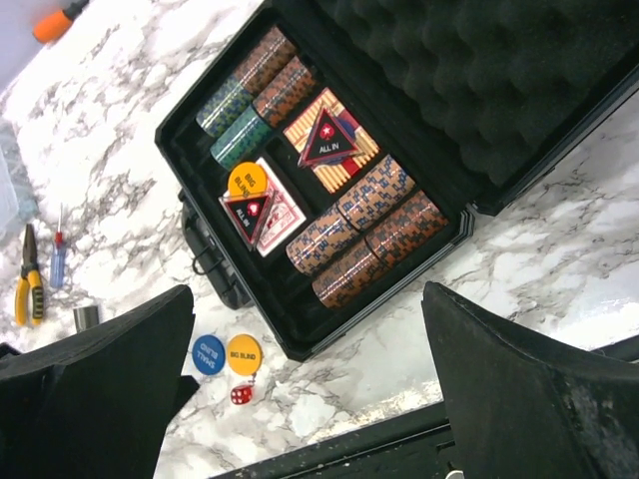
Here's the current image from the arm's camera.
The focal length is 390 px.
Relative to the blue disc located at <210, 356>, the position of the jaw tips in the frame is higher.
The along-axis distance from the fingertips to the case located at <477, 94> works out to 17 cm.
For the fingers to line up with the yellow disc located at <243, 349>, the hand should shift 9 cm to the left.
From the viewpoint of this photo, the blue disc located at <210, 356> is 48 cm away.
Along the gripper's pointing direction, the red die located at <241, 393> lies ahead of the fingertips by 7 cm.
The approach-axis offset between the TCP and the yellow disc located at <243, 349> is 12 cm.
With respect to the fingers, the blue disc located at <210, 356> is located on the left.
